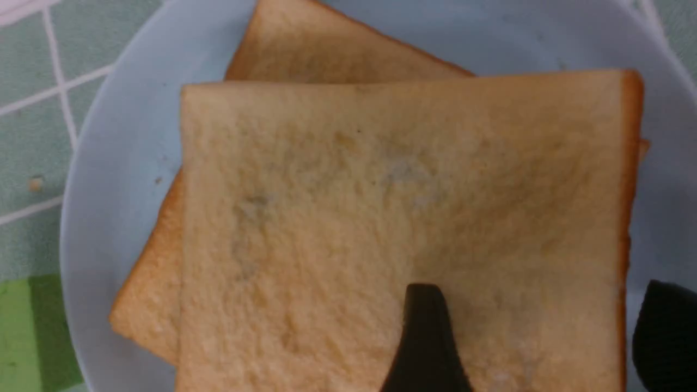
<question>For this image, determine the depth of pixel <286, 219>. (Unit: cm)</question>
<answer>13.3 cm</answer>
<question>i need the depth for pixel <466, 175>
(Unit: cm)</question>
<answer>12.4 cm</answer>
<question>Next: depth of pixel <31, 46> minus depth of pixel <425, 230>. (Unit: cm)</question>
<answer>7.2 cm</answer>
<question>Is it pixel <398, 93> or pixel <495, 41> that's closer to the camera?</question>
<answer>pixel <398, 93></answer>
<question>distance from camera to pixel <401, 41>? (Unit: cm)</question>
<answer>16.1 cm</answer>
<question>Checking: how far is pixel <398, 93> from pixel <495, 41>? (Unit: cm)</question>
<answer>5.1 cm</answer>
